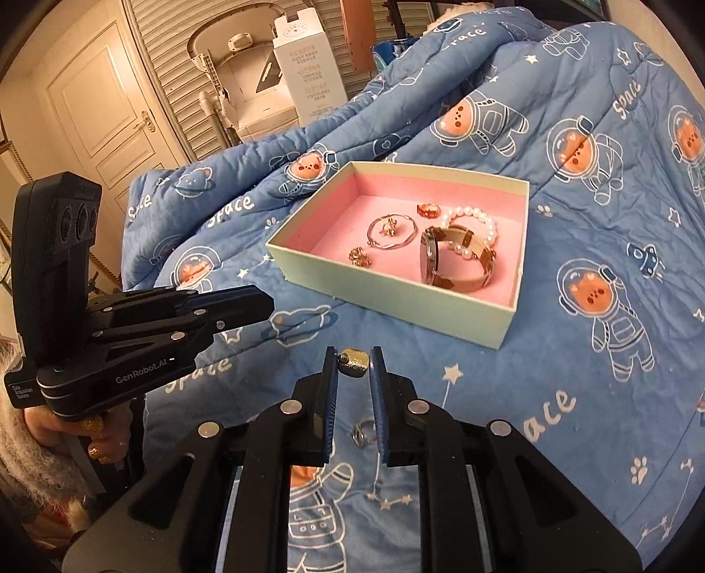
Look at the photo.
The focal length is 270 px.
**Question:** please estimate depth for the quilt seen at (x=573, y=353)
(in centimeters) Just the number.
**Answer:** 14

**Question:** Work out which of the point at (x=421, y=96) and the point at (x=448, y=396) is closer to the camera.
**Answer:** point at (x=448, y=396)

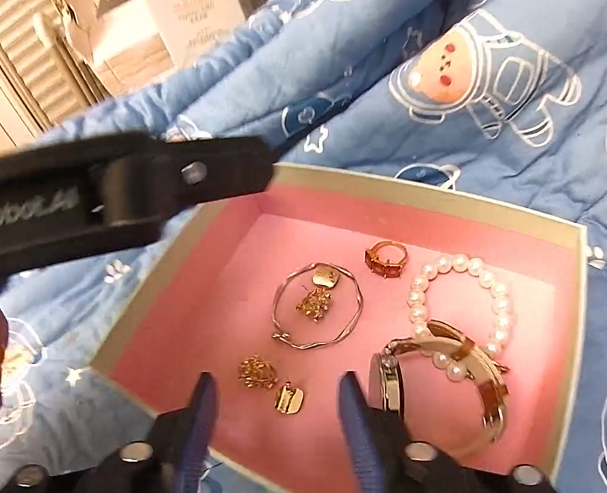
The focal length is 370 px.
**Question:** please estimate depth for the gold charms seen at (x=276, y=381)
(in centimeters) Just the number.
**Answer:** 18

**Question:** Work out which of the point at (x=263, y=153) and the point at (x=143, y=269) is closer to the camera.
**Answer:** point at (x=263, y=153)

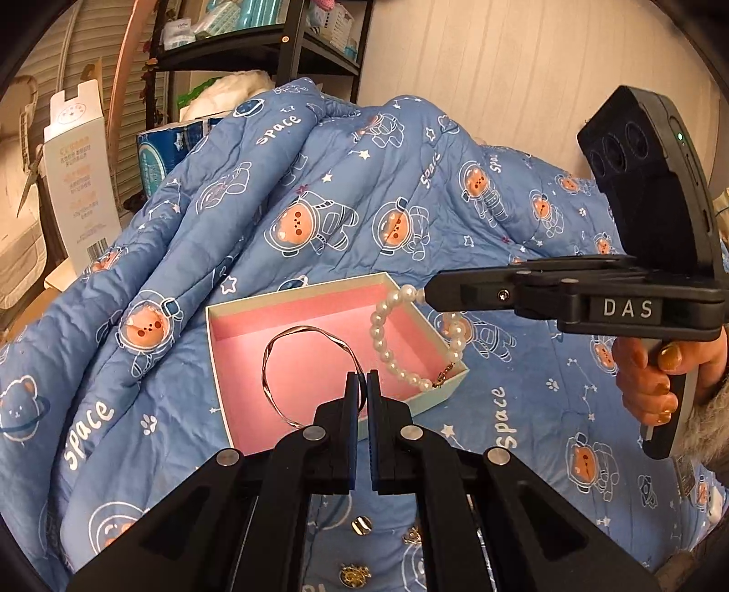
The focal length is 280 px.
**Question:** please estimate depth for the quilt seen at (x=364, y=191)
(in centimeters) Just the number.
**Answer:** 33

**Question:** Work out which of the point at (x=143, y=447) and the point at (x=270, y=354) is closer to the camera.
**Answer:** point at (x=143, y=447)

